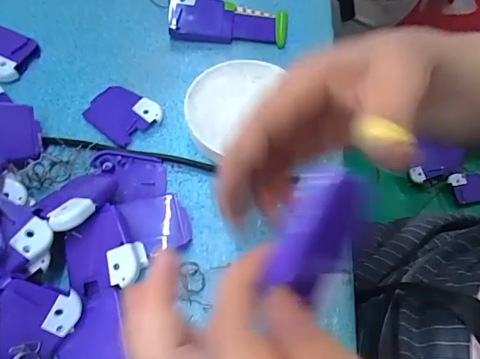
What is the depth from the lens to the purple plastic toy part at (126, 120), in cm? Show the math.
Edges: (102, 91), (147, 129)
Physical span across the view ≈ 5.3 cm
Apparent span = √((147 − 102)² + (129 − 91)²) = 59 px
Focal length ≈ 390 px
Distance = focal length × physical span ÷ apparent span = 390 × 5.3 ÷ 59 = 35.0 cm
